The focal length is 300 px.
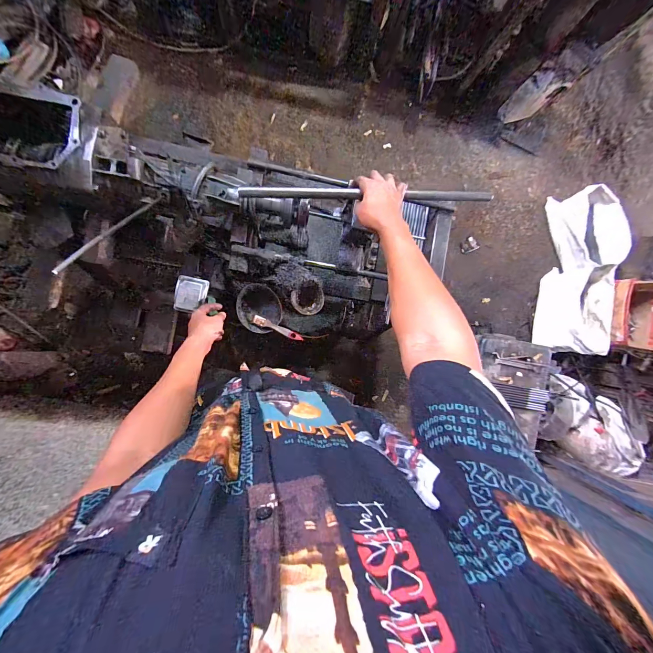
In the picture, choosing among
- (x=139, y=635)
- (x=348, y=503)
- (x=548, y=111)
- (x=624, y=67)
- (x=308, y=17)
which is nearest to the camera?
(x=139, y=635)

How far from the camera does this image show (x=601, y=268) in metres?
1.40

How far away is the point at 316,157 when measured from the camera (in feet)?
4.94

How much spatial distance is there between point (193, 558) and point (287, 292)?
2.007 ft

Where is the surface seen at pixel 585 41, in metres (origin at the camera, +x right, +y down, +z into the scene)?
(1.044, -1.152, 1.215)

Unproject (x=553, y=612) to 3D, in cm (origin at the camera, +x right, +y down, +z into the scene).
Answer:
(12.4, 15.7, 16.5)

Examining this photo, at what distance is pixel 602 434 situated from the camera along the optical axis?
1398 mm

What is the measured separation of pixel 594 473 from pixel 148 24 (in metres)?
2.80

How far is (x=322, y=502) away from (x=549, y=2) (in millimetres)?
1948

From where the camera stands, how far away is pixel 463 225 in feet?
5.29

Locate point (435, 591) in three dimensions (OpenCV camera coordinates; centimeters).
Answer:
(6.4, 15.5, 17.6)

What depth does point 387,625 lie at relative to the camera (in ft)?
0.52

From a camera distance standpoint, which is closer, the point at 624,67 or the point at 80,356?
the point at 80,356

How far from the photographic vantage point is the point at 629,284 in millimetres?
1388

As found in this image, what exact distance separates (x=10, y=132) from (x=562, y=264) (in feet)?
6.75

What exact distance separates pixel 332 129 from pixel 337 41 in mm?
337

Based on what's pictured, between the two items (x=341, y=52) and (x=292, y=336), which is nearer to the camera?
(x=292, y=336)

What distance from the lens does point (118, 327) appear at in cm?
132.9

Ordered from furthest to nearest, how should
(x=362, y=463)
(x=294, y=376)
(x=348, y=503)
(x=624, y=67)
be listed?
(x=624, y=67), (x=294, y=376), (x=362, y=463), (x=348, y=503)

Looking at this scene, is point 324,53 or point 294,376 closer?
point 294,376

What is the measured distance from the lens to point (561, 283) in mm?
1514

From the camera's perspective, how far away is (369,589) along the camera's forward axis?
0.17 meters

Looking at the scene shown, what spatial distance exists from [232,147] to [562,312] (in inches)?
69.33
